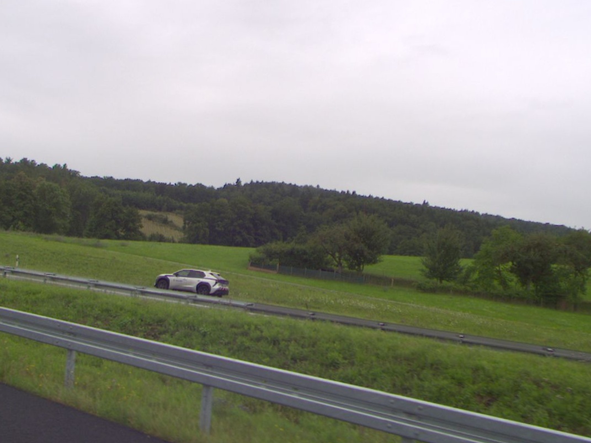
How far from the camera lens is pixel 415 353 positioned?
895 centimetres

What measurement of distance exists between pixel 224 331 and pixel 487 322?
29433 mm

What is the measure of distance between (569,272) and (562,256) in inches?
145

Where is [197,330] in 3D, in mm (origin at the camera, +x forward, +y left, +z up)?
(9636, 1774, -1904)

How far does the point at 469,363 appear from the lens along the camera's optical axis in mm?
8483

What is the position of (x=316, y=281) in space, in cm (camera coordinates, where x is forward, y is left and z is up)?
(5144, -186, -548)

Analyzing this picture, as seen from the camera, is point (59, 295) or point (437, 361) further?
point (59, 295)

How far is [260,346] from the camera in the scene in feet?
29.6

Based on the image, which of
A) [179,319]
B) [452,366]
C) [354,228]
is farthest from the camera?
[354,228]

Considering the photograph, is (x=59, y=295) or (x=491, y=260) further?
(x=491, y=260)

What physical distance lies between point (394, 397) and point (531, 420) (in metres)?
1.68

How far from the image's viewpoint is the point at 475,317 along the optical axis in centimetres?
3840

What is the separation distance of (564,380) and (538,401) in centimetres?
82

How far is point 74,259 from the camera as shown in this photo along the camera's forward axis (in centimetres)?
4452

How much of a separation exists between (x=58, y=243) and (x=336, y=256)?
27.7 m

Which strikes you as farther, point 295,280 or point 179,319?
point 295,280

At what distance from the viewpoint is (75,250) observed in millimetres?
47020

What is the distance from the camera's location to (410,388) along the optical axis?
312 inches

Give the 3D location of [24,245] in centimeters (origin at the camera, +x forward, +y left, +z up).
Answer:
(4860, 2548, -209)

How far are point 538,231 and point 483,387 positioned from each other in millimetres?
56353

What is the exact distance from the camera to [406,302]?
44780 millimetres

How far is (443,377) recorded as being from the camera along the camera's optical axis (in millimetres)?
8093

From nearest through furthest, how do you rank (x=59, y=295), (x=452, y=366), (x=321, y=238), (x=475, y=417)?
(x=475, y=417)
(x=452, y=366)
(x=59, y=295)
(x=321, y=238)
